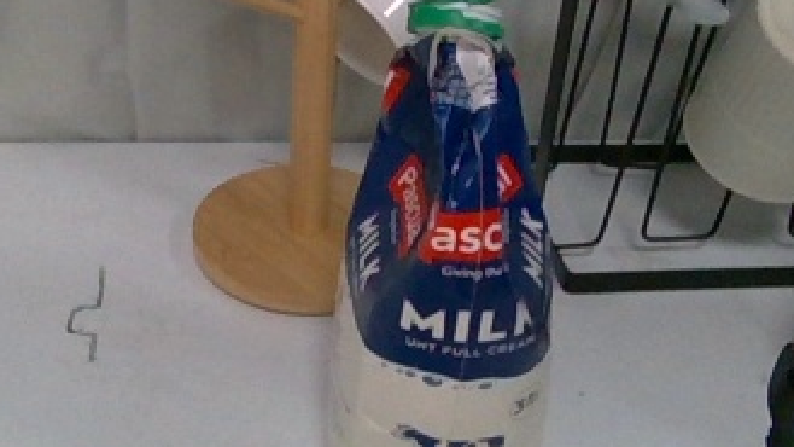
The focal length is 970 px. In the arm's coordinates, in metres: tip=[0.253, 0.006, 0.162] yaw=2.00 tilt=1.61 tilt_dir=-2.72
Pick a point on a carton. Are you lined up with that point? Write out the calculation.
Carton: pixel (445, 324)
Spot straight below the gripper: below the picture
Offset right in the picture ≈ 0.049 m
Offset up in the picture ≈ 0.150 m
Picture right, in the arm's axes = (cos(yaw), sin(yaw)) = (cos(2.00), sin(2.00)) = (-0.416, 0.909)
Picture up, in the arm's axes = (-sin(yaw), cos(yaw)) = (-0.909, -0.416)
Move = offset right · picture right + offset up · picture up = 0.049 · (-0.416, 0.909) + 0.150 · (-0.909, -0.416) = (-0.157, -0.018) m
New position = tip + move = (0.253, 0.006) + (-0.157, -0.018) = (0.096, -0.012) m
Length of the move = √((-0.157)² + (-0.018)²) = 0.158 m
Lined up (within 0.02 m)? 0.158 ≥ 0.02, so no
